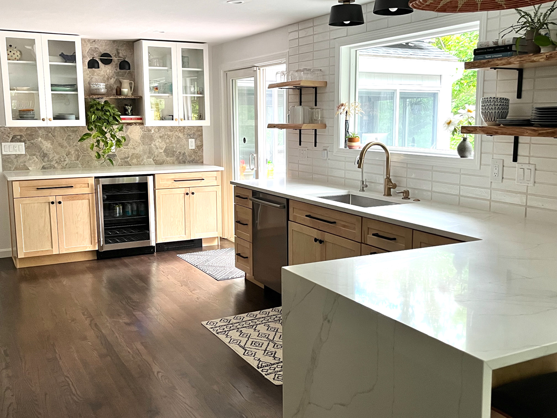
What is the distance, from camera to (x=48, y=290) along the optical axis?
15.1 feet

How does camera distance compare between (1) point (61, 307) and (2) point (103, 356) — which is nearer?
(2) point (103, 356)

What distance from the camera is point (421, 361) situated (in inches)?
51.8

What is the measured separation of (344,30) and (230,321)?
2407 mm

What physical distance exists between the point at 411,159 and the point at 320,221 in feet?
2.55

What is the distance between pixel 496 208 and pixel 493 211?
3cm

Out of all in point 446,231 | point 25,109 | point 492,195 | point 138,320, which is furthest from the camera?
point 25,109

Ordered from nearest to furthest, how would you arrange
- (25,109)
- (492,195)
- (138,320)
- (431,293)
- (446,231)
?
1. (431,293)
2. (446,231)
3. (492,195)
4. (138,320)
5. (25,109)

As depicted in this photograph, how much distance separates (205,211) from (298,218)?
2434 millimetres

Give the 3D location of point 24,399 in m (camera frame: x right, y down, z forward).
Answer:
(-1.29, 0.97, 2.74)

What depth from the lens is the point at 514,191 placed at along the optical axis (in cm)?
301

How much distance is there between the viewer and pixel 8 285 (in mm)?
4730

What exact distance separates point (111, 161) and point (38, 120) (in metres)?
0.85

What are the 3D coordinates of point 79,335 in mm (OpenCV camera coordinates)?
(-1325, 838, 3588)

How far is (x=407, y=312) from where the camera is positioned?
1.43m

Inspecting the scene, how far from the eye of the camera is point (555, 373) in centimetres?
176

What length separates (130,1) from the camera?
3.97 meters

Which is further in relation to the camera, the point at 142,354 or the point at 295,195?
the point at 295,195

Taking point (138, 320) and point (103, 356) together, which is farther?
point (138, 320)

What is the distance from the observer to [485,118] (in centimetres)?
287

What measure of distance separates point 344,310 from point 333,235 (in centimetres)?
190

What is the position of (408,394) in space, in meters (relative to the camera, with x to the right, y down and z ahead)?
(0.33, 0.47, 1.37)

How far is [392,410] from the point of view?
142 centimetres
